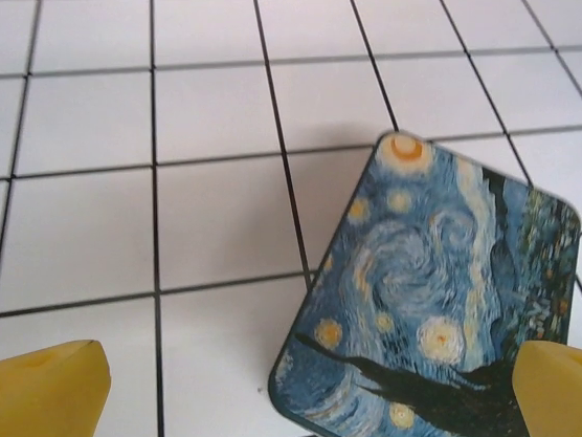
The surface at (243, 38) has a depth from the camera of 38 cm.
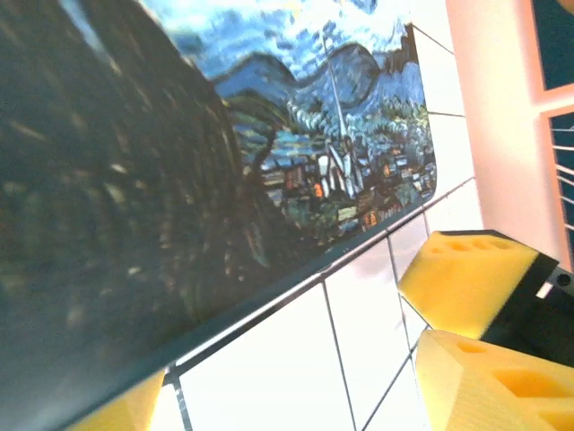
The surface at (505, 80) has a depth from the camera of 57 cm.
